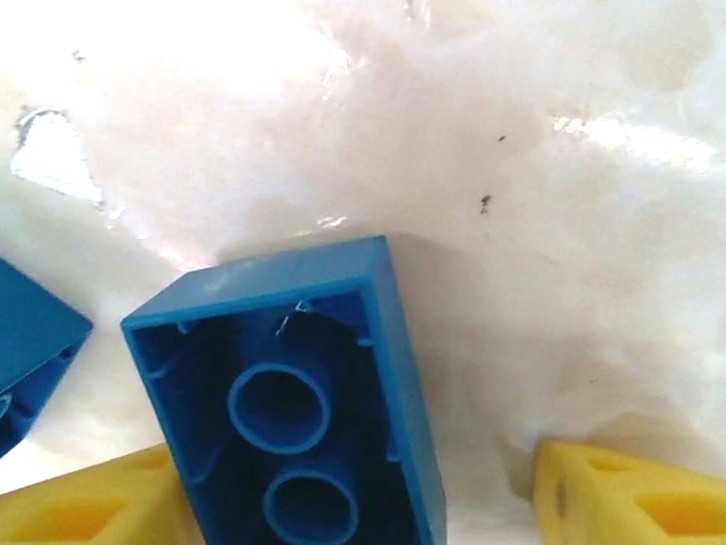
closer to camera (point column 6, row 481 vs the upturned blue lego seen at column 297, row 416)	The upturned blue lego seen at column 297, row 416.
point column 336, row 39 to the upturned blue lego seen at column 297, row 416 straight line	2.1 inches.
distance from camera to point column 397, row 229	3.2 inches.
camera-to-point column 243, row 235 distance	3.3 inches.
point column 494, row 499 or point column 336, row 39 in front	Point column 336, row 39.
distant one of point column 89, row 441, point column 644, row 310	Point column 89, row 441.
